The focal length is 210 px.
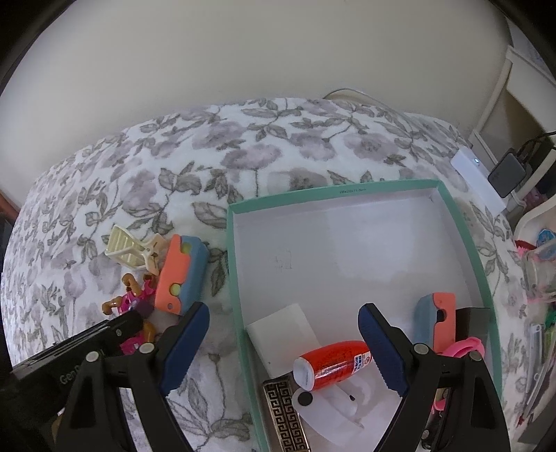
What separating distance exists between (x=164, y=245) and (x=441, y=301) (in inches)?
10.05

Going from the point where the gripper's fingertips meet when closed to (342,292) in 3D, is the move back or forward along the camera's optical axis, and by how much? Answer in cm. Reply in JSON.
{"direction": "forward", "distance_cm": 4.2}

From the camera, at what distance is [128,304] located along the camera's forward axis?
0.15m

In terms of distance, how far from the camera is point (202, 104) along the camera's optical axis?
1.067 ft

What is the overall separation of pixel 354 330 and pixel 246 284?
9.8 centimetres

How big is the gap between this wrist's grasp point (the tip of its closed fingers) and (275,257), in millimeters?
63

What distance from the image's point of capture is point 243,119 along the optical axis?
281mm

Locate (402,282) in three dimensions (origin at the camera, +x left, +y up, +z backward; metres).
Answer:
(-0.110, -0.034, -0.171)

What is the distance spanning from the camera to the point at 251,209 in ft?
0.61

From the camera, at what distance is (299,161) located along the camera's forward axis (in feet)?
0.77

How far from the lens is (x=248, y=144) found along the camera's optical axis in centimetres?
25.3

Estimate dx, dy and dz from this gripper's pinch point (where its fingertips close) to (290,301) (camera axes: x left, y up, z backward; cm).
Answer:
(-0.6, -1.0, -4.1)

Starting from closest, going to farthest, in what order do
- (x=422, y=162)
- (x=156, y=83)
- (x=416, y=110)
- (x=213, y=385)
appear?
1. (x=213, y=385)
2. (x=422, y=162)
3. (x=156, y=83)
4. (x=416, y=110)

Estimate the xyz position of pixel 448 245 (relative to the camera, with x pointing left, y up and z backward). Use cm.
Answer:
(-18.4, -0.1, -18.3)

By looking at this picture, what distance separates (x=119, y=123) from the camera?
1.056 ft

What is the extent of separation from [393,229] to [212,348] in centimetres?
20.1

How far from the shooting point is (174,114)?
310 mm

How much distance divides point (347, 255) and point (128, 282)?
20.4 centimetres

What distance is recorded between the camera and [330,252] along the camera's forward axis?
0.19 meters

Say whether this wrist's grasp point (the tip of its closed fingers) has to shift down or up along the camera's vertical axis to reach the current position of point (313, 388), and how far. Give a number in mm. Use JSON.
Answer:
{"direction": "down", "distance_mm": 45}

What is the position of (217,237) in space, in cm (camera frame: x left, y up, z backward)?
(6.2, 0.7, -20.0)

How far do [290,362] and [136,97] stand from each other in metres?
0.51

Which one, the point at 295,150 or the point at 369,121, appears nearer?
the point at 295,150

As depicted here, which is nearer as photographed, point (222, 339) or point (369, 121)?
point (222, 339)

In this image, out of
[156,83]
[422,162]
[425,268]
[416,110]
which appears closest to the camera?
[425,268]

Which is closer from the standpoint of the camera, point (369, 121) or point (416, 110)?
point (369, 121)

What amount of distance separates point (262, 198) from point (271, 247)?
1.73 inches
